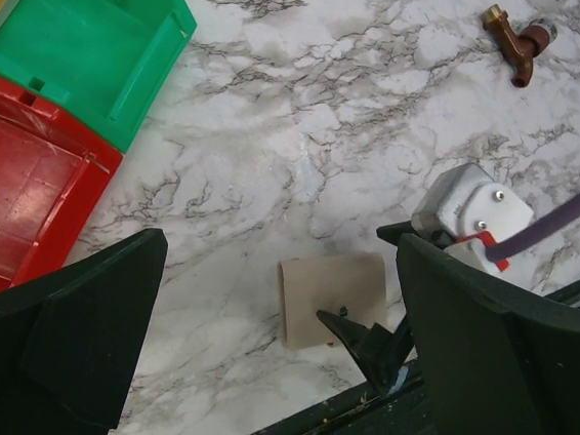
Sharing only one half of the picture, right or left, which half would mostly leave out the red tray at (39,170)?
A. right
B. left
A
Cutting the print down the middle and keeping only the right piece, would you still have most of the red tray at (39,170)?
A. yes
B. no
B
